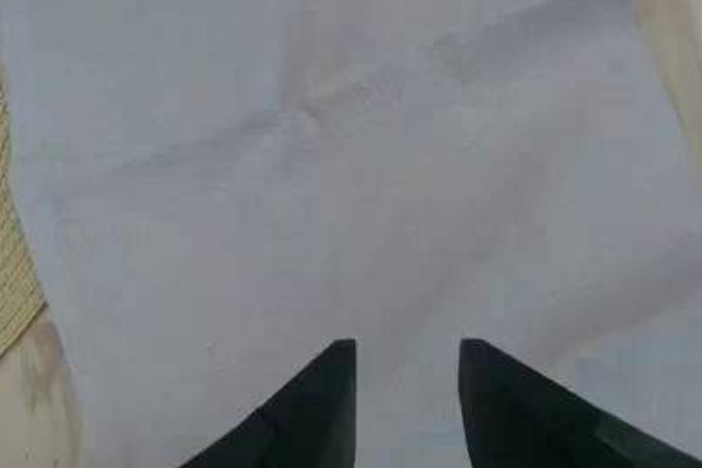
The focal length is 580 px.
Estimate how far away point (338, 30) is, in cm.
20.8
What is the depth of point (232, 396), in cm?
20.1
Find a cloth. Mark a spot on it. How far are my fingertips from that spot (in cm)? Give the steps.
Where the fingertips would meet: pixel (405, 358), depth ≈ 10.9 cm
Cloth: pixel (351, 149), depth ≈ 20.4 cm
Forward = object depth - fingertip depth = 20.4 - 10.9 = 9.5 cm
Right of the fingertips ≈ -1.0 cm
Down from the fingertips ≈ -5.8 cm
Straight-line distance = √(forward² + right² + down²) = √(9.5² + (-1.0)² + (-5.8)²) = 11.2 cm
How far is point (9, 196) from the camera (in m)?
0.218
